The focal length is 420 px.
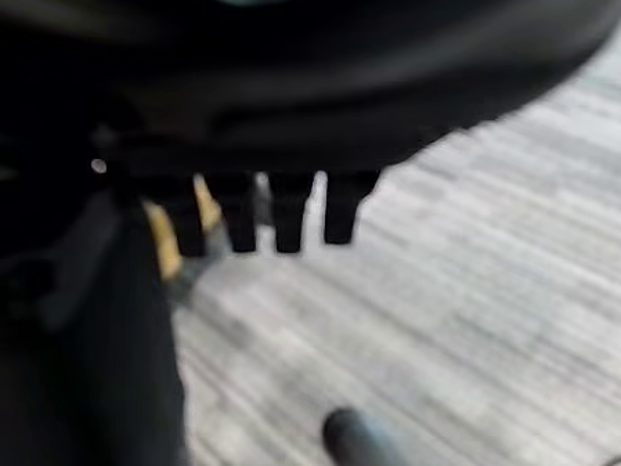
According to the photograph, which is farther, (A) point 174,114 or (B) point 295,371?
(B) point 295,371

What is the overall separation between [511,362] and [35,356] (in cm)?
52.7

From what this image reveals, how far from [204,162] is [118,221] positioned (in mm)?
18

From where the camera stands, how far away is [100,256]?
0.068m

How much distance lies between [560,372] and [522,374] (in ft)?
0.129

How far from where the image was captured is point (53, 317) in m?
0.060

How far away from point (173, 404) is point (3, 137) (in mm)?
65

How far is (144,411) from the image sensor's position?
0.268 ft

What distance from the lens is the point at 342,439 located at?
1.549 feet

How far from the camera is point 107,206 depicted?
0.069m

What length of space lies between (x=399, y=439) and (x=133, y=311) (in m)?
0.477

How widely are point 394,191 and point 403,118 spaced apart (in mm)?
570

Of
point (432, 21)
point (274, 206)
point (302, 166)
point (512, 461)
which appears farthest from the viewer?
point (512, 461)

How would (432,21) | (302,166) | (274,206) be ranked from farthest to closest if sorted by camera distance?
(274,206), (302,166), (432,21)

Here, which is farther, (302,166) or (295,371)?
(295,371)

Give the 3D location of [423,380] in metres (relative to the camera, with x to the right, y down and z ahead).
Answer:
(0.134, 0.176, 0.500)

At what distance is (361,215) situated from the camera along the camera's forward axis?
2.015ft

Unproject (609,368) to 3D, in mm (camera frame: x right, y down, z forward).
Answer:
(326, 149, 472)

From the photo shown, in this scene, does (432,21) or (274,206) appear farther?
(274,206)

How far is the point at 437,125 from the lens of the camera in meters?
0.065

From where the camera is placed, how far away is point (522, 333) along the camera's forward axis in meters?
0.504

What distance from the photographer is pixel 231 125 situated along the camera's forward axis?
63 mm

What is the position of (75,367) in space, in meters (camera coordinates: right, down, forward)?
(-0.038, 0.022, 0.065)
